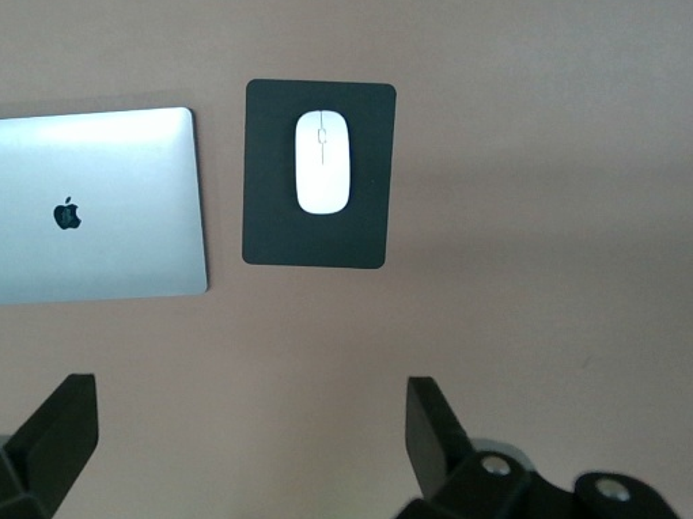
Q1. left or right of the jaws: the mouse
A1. right

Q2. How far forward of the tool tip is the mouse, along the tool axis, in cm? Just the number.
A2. 41.0

